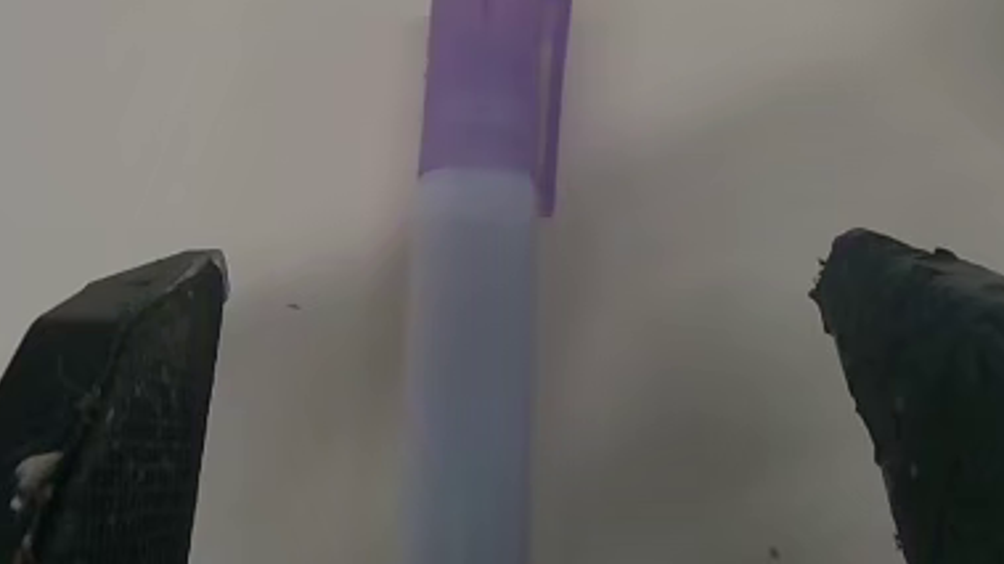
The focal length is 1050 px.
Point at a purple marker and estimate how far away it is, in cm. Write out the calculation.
Position in the image: (483, 319)
Edges: (407, 381), (534, 388)
Size in the image = √((534 - 407)² + (388 - 381)²) = 127 px
Actual size ≈ 1.6 cm
Depth = focal length × actual size / size in the image = 1050 × 1.6 / 127 = 13.2 cm
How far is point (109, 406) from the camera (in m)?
0.07
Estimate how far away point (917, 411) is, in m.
0.09
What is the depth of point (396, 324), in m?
0.15
